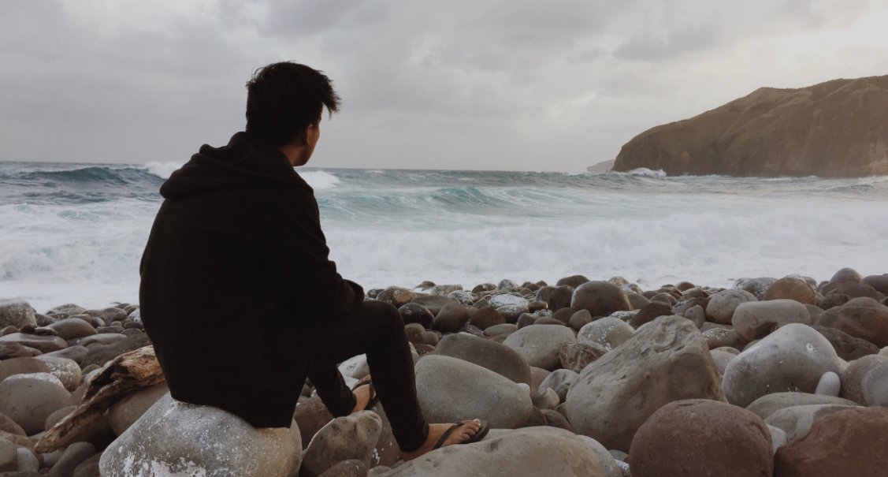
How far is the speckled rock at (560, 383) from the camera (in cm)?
360.0
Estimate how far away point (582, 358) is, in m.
4.07
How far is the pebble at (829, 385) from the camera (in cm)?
295.5
